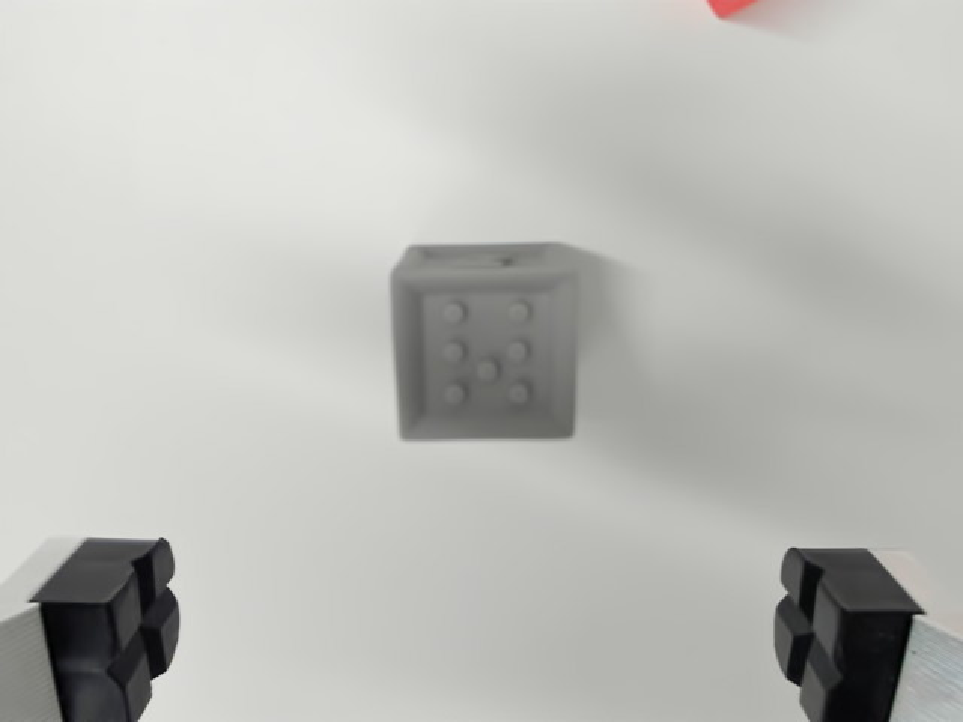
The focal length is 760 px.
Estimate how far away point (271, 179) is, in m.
0.263
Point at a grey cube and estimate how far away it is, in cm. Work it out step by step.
Location: (486, 315)
Endpoints: (395, 342), (576, 340)
Apparent span = √((576 − 395)² + (342 − 340)²) = 181 px
Real span ≈ 5.4 cm
Distance from the camera = focal length × real span ÷ apparent span = 760 × 5.4 ÷ 181 = 22.7 cm
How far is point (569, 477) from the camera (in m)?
0.296
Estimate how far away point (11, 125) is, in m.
0.258
